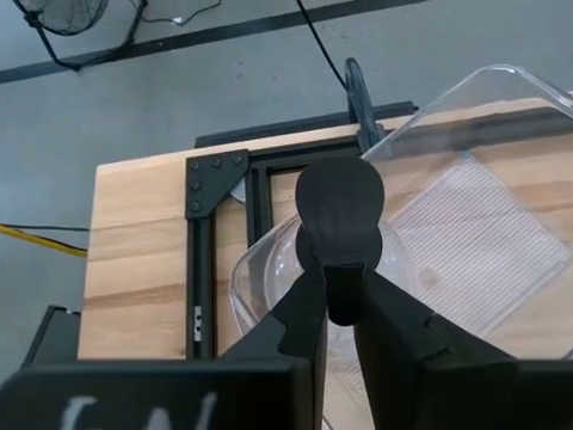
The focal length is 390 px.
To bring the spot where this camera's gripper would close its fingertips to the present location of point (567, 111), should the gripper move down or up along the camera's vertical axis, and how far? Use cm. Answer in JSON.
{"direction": "up", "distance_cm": 8.4}

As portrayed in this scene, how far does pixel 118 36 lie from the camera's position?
65.07 inches

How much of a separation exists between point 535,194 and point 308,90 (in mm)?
1165

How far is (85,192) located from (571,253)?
1518 millimetres

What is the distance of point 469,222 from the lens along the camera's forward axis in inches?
12.40

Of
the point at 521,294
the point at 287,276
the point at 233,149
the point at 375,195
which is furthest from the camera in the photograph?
the point at 233,149

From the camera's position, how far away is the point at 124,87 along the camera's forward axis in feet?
5.171

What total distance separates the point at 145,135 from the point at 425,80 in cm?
103.5

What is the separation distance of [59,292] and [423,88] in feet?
4.678

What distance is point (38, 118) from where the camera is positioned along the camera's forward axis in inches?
63.94

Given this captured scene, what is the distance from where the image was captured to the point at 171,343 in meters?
0.334

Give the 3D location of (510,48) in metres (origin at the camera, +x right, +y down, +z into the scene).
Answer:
(0.759, -0.565, 1.268)

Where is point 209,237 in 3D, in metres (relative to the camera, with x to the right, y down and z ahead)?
(-0.067, 0.020, 0.344)

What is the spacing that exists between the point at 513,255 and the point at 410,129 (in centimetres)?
14.4

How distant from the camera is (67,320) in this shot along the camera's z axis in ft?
3.789

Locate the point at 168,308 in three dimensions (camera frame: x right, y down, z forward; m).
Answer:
(-0.103, 0.083, 0.344)

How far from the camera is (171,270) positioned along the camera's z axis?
1.165 feet

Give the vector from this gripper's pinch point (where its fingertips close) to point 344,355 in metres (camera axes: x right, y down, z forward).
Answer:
(0.030, 0.091, 0.195)

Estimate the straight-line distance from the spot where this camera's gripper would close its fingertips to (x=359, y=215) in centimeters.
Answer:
2.5

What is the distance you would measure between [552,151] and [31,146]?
5.875 feet

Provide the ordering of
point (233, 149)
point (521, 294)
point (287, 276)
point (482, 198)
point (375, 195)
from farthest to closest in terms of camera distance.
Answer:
1. point (233, 149)
2. point (482, 198)
3. point (521, 294)
4. point (287, 276)
5. point (375, 195)

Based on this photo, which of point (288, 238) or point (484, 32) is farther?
point (484, 32)

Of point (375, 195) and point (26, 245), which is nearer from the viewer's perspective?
point (375, 195)

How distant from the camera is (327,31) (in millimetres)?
1447

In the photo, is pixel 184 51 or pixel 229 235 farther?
pixel 184 51

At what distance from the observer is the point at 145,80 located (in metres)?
1.567

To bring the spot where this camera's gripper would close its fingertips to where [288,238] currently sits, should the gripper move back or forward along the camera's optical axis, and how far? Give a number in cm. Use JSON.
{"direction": "forward", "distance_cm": 12.5}
